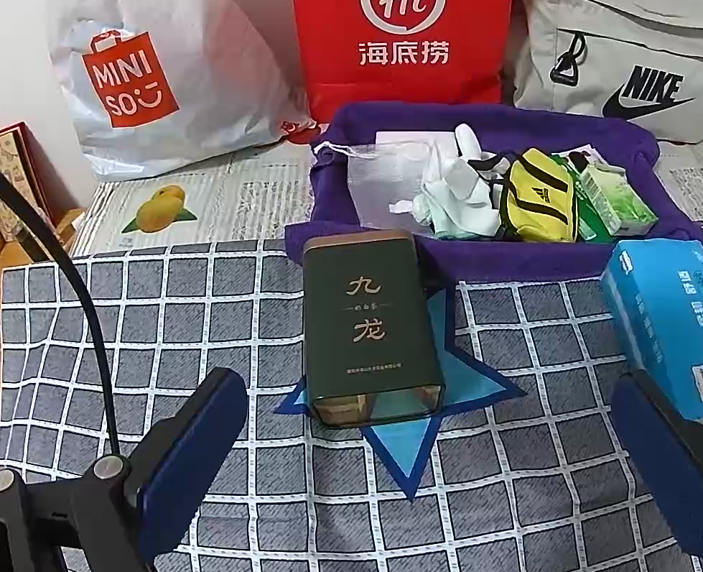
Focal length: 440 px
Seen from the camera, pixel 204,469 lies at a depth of 0.09 meters.
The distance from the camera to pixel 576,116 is 0.43 meters.
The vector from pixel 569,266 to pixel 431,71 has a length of 0.26 meters.
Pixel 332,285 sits 0.29 meters from the camera.
